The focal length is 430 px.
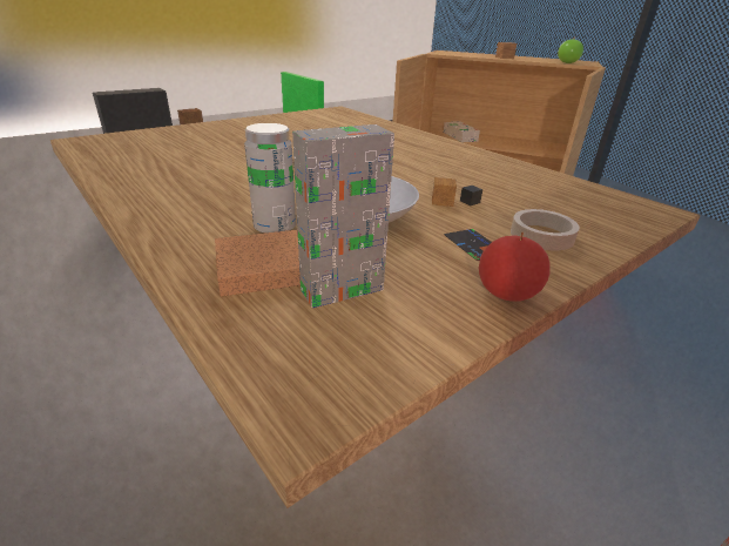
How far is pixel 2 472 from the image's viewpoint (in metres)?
1.145

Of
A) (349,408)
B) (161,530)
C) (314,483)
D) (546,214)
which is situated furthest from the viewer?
(161,530)

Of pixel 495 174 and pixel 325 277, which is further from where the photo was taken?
pixel 495 174

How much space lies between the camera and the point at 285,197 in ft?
1.994

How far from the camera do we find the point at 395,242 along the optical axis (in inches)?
24.77

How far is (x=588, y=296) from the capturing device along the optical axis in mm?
558

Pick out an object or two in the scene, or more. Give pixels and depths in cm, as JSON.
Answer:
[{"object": "box", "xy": [257, 262], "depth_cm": 51.8}, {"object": "card", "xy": [470, 242], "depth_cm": 63.6}, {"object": "block", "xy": [444, 191], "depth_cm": 73.9}]

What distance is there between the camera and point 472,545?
102.9 centimetres

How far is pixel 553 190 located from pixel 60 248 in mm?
2299

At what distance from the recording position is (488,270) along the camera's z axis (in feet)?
1.596

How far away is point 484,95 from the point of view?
180.8cm

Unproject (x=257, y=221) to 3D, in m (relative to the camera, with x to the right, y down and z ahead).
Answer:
(-0.154, -0.074, 0.623)

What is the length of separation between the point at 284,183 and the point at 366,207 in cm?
19.1

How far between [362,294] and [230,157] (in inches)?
22.97

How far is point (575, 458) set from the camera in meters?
1.241

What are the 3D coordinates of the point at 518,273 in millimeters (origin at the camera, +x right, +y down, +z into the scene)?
(166, 0, 467)

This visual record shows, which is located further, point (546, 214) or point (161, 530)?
point (161, 530)

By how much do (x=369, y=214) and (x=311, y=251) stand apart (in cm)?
7.2
